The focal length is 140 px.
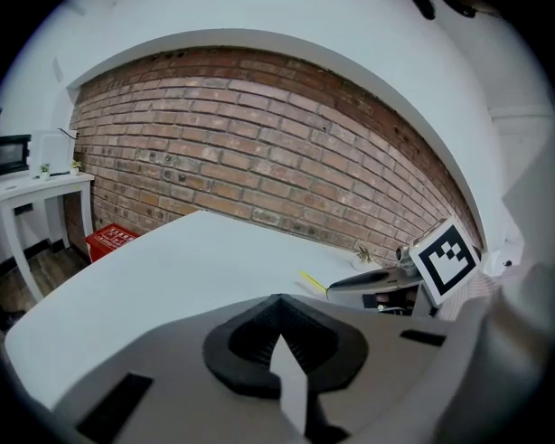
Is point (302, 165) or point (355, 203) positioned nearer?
point (302, 165)

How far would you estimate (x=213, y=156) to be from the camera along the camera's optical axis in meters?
0.452

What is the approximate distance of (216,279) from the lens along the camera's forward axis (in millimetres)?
209

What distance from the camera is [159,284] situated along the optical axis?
0.493 ft

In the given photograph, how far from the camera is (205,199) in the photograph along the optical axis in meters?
0.491

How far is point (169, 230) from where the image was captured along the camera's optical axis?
0.948 ft

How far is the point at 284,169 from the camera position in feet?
1.580

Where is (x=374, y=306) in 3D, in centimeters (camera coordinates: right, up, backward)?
(11.6, -9.9, -12.6)

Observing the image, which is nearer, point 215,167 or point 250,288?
point 250,288

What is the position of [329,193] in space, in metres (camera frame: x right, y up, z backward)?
(0.206, 0.112, -0.516)

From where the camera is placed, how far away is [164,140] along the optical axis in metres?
0.413

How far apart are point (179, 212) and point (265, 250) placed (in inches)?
16.38

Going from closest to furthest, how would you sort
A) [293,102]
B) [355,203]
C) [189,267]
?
[189,267]
[293,102]
[355,203]

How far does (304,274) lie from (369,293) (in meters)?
0.185

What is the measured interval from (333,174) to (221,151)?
43.4cm

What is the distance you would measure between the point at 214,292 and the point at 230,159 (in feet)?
1.452

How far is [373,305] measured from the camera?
12.7 centimetres

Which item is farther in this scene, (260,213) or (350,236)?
(350,236)

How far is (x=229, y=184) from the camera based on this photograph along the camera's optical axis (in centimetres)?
48.3

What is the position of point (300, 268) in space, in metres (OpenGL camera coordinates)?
(0.058, -0.117, -0.331)

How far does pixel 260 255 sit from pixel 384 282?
0.870ft

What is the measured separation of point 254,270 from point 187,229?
0.718 feet

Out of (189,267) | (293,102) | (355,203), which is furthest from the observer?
(355,203)
